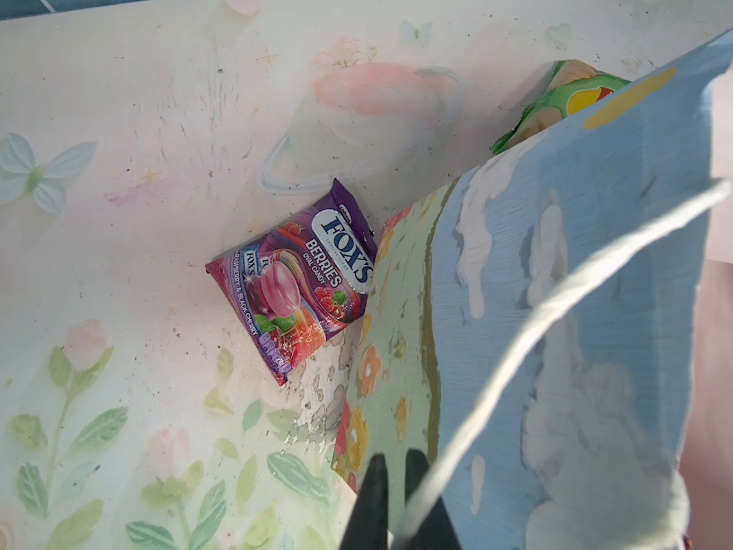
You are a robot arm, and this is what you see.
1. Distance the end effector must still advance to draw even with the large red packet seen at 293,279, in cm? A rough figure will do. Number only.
23
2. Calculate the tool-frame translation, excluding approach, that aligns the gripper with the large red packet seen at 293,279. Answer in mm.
left by 98, down by 86
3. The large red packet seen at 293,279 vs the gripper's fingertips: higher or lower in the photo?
higher
